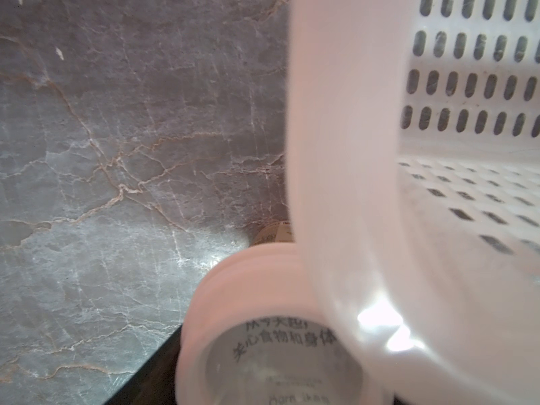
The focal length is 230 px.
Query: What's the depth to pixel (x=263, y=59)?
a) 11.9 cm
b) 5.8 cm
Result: a) 11.9 cm
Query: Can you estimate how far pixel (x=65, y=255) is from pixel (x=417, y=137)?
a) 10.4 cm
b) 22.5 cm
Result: b) 22.5 cm
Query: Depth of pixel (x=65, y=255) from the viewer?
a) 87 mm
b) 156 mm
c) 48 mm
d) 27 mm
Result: b) 156 mm
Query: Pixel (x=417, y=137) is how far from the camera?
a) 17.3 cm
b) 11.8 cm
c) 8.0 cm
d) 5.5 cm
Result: b) 11.8 cm
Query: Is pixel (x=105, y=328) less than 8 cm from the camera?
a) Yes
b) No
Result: b) No
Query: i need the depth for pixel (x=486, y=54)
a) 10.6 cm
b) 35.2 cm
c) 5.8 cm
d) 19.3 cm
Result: a) 10.6 cm
